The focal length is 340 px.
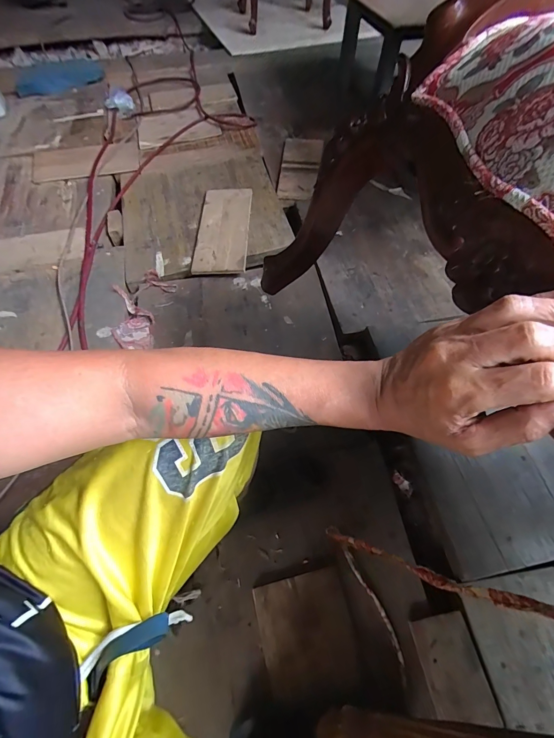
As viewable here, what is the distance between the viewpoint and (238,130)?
1556 mm

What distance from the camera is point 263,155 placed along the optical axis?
57.77 inches

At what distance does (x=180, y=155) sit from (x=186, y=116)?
0.38m

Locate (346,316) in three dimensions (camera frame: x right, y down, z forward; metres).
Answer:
(0.203, -0.154, 1.013)

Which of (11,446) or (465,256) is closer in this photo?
(11,446)

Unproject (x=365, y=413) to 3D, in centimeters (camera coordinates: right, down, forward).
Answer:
(7.1, 3.5, 27.4)

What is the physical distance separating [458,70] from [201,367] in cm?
39.6

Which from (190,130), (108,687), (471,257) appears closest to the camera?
(471,257)

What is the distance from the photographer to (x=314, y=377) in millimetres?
287

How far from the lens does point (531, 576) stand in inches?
26.50

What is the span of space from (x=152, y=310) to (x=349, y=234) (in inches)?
28.57

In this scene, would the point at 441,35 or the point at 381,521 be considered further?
the point at 381,521

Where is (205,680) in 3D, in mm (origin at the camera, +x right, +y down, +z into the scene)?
(-127, 554, 612)

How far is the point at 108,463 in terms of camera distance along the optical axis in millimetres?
334

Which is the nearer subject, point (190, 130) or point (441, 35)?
point (441, 35)

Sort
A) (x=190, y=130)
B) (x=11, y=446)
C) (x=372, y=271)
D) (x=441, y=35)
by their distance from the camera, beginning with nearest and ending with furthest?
(x=11, y=446), (x=441, y=35), (x=372, y=271), (x=190, y=130)

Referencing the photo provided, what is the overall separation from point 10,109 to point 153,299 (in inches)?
79.92

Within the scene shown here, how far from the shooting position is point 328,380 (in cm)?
28.5

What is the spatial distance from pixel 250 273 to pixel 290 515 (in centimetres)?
73.9

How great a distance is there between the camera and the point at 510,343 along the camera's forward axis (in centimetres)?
19.4

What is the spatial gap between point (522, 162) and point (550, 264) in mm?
87

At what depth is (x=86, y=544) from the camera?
0.33 m

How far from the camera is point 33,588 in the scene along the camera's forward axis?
0.34 meters
